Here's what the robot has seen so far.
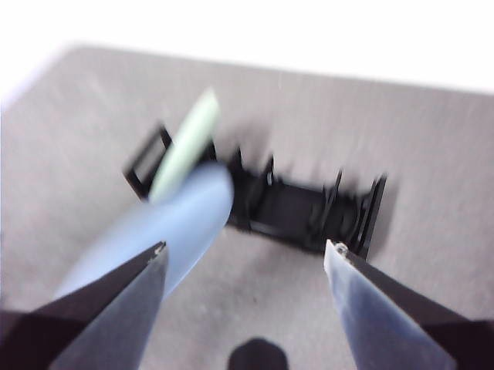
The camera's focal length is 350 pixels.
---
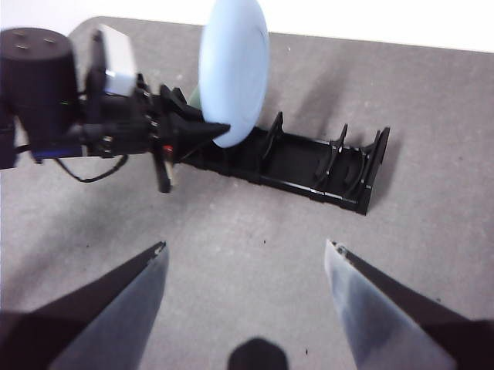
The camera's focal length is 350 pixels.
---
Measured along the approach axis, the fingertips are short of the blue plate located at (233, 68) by 348 millimeters.
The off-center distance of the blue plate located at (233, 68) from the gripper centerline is 24 millimeters to the left.
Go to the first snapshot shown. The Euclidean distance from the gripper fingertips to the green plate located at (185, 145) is 381 millimeters.
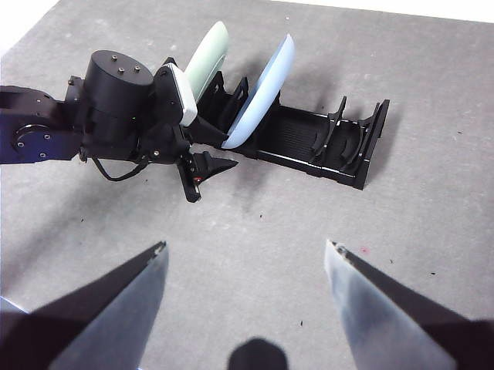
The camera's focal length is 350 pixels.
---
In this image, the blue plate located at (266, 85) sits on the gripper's right.
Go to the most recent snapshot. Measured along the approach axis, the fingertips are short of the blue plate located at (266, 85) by 345 millimeters.
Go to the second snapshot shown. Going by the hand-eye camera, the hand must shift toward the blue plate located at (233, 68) up.
